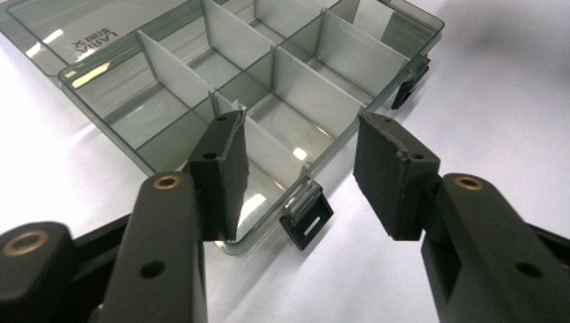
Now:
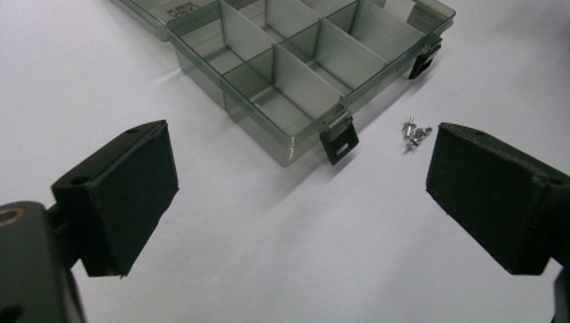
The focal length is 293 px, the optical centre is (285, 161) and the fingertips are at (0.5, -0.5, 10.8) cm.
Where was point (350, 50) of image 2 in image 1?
[314, 83]
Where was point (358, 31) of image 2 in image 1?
[326, 49]
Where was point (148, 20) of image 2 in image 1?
[39, 66]
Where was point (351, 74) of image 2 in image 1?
[320, 114]
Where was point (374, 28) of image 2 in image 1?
[345, 47]
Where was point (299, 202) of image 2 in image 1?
[259, 304]
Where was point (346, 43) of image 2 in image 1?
[308, 76]
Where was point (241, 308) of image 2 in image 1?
out of view
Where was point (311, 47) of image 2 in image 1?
[266, 80]
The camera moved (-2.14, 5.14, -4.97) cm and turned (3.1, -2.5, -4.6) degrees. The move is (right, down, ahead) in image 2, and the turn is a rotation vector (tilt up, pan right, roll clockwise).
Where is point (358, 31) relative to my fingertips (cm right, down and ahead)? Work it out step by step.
In image 1: (326, 49)
Lens distortion: small
Without the rotation = (326, 49) rotated by (-3.1, 2.5, 4.6) degrees = (346, 70)
Shift in y = 70 - 31 = 39 px
Pixels from centre = 70 - 161 = -91 px
Depth = (focal length * move down - pixels from centre * move ahead) / shift = (293 * 5.14 - (-91) * (-4.97)) / 39 = (1506.02 - 452.27) / 39 = 1053.75 / 39 = 27.0 cm
Right of the camera: about 6.8 cm
Down from the camera: about -12.1 cm
Offset = (right, down, depth) - fingertips = (6.8, -12.1, 27.0) - (0.5, -0.5, 10.8) = (6.3, -11.6, 16.2) cm
Between the fingers? no
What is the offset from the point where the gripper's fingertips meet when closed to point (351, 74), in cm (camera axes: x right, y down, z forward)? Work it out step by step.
In image 1: (320, 114)
Lens distortion: small
Without the rotation = (320, 114) rotated by (-3.1, 2.5, 4.6) degrees = (336, 133)
Shift in y = 133 - 74 = 59 px
Pixels from centre = 133 - 161 = -28 px
Depth = (focal length * move down - pixels from centre * move ahead) / shift = (293 * 5.14 - (-28) * (-4.97)) / 59 = (1506.02 - 139.16) / 59 = 1366.86 / 59 = 23.2 cm
Right of the camera = (x - centre x) * depth / focal length = (351 - 285) * 23.2 / 293 = 5.2 cm
Down from the camera = (y - centre y) * depth / focal length = (74 - 161) * 23.2 / 293 = -6.9 cm
Offset = (right, down, depth) - fingertips = (5.2, -6.9, 23.2) - (0.5, -0.5, 10.8) = (4.7, -6.4, 12.4) cm
Between the fingers? no
